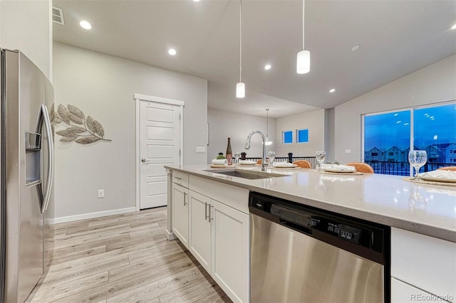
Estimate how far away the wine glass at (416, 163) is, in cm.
111.5
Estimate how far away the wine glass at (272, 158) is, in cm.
195.6
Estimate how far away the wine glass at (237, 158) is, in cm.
258.8
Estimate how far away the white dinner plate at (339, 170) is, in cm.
153.3
